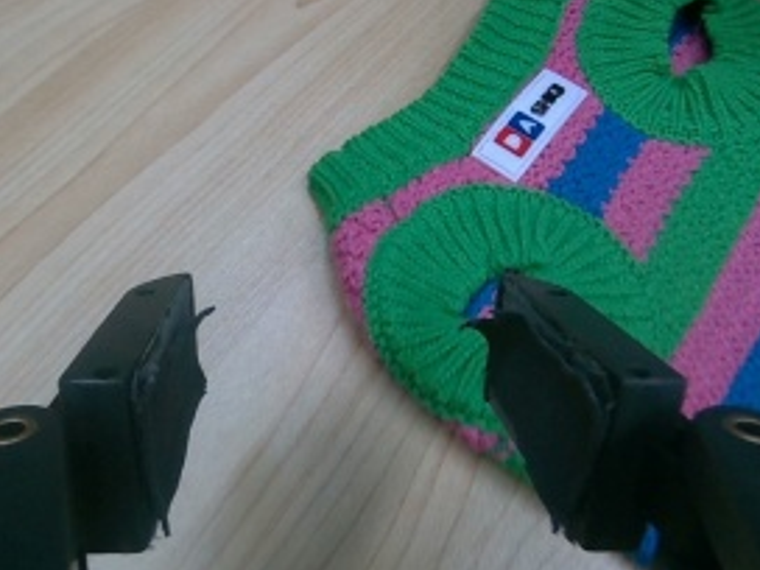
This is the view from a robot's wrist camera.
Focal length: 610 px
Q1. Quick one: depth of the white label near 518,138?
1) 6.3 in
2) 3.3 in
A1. 1) 6.3 in

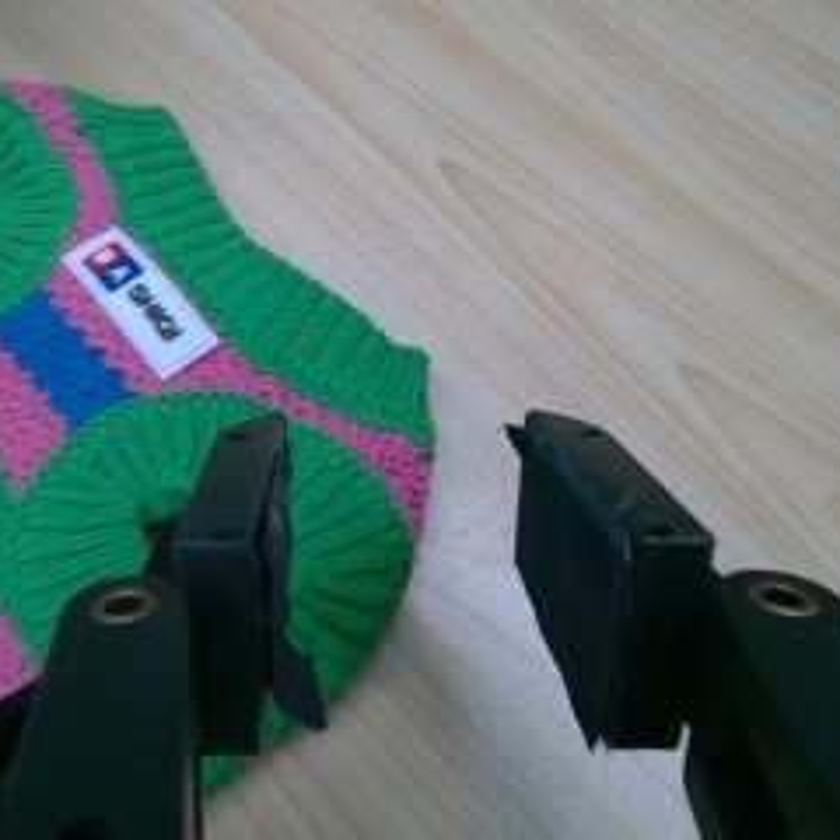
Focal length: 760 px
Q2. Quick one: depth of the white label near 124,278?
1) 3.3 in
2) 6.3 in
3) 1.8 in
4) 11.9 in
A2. 2) 6.3 in

